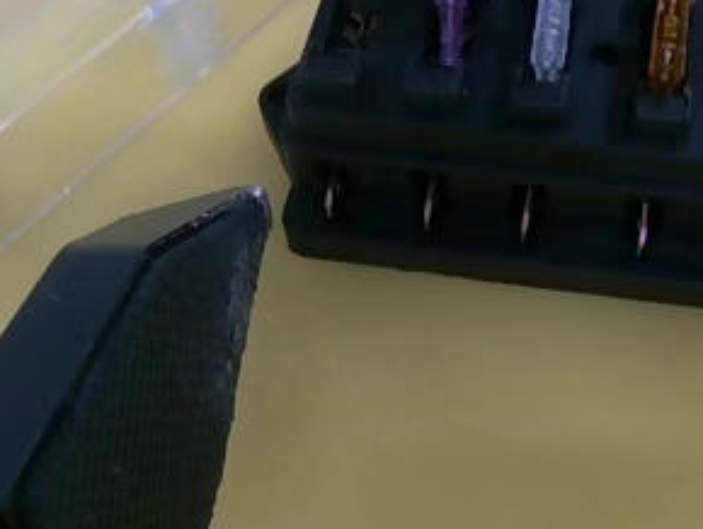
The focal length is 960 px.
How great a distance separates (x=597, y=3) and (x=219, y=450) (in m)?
0.09

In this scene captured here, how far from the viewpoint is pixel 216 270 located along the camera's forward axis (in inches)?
3.57

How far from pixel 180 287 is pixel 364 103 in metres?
0.07

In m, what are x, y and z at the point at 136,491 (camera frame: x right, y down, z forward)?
(-0.015, 0.016, 0.074)

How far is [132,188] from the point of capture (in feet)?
0.54

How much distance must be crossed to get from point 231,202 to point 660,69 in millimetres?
69

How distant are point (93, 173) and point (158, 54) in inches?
1.03

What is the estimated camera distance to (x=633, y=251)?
14.5 cm

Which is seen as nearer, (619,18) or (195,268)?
(195,268)

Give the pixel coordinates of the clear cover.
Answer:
(78, 13)

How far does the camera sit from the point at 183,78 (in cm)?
17.5

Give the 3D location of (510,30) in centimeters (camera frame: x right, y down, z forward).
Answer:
(2.4, -3.6, 14.3)

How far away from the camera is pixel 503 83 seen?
0.14 metres

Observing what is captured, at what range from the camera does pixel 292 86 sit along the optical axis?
14.4 centimetres

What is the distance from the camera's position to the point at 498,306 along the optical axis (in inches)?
5.91

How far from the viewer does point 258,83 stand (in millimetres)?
175

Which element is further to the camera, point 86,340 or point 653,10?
point 653,10

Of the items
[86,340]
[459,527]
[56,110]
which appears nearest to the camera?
[86,340]
